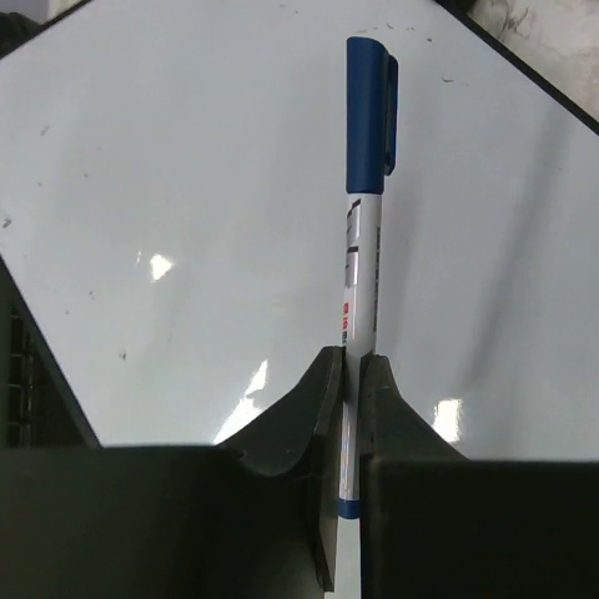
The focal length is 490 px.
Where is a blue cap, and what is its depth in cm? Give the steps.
Position in the image: (371, 65)
Opposite edges: (372, 40), (372, 192)
Size in the image = 192 − 40 = 152 px
Physical size ≈ 4.0 cm
Distance from the camera = focal length × physical size ÷ size in the image = 490 × 4.0 ÷ 152 = 12.9 cm
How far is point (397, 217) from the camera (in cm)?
25.2
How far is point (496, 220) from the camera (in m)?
0.244
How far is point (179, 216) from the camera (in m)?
0.266
